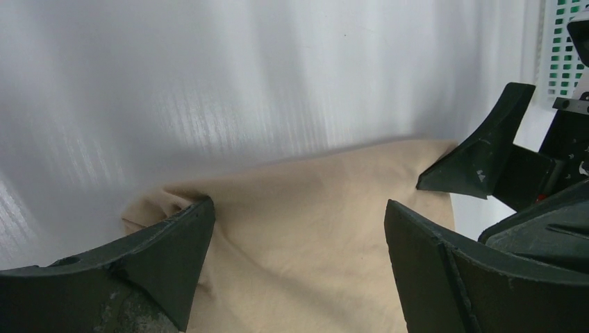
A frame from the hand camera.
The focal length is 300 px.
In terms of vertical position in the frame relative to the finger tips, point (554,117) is further up.
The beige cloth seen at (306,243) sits 0.048 m from the gripper's fingertips.
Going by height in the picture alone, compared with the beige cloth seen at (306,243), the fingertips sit higher.
